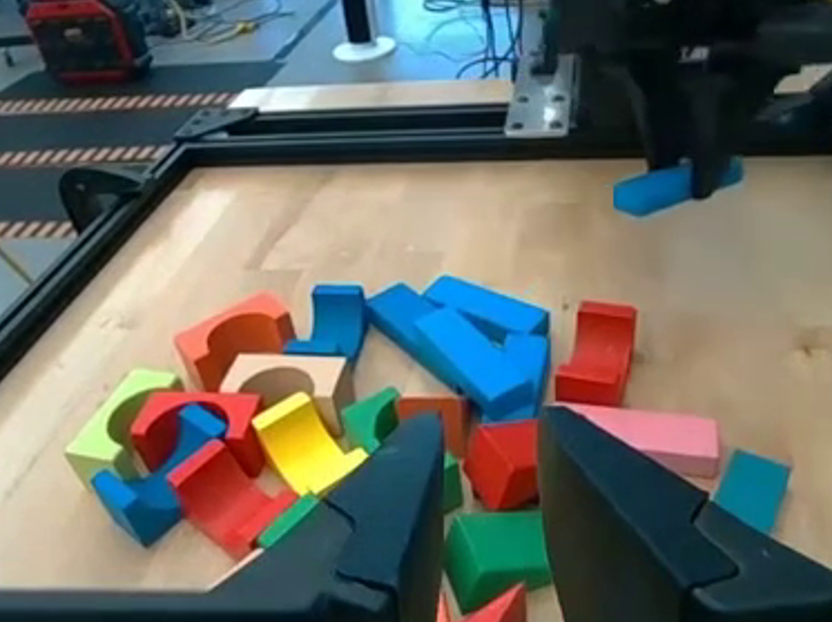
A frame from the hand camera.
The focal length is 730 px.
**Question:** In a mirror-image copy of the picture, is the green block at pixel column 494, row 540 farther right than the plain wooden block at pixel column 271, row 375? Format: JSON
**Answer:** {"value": "no"}

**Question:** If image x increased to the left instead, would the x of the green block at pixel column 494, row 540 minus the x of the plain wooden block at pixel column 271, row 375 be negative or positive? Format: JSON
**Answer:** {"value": "negative"}

